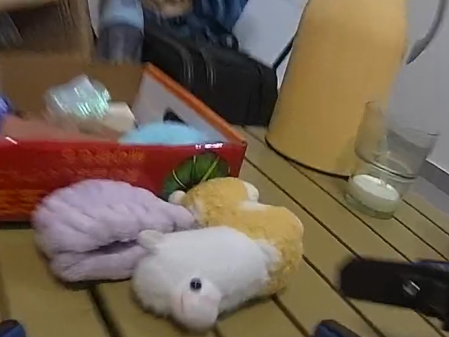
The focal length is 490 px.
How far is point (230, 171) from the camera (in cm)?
38.5
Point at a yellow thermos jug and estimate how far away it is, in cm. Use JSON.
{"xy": [349, 42], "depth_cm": 50.2}
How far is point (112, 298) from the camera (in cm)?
29.8
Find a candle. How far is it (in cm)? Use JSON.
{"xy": [378, 195], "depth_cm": 48.3}
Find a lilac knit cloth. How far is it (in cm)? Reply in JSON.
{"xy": [88, 225], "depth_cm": 28.8}
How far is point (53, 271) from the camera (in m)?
0.296
